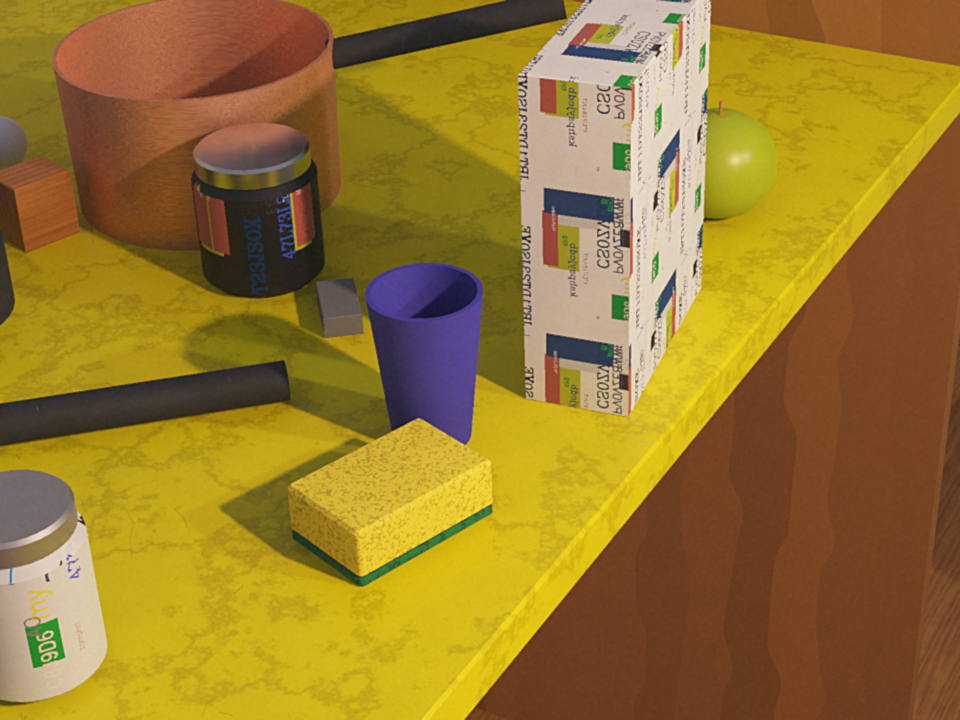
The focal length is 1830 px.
So how far is the jar at (257,210) from the box at (611,196)?
A. 52.5 cm
B. 27.5 cm
B. 27.5 cm

Estimate the distance from the camera to the cup at (428,347).
A. 387.8 cm
B. 51.6 cm
C. 197.9 cm
D. 101.0 cm
D. 101.0 cm

I want to know how far the jar at (257,210) is from the camera.
A. 118.2 cm
B. 197.7 cm
A. 118.2 cm

Distance of the block at (339,307) from camera < 60 cm?
A. Yes
B. No
B. No

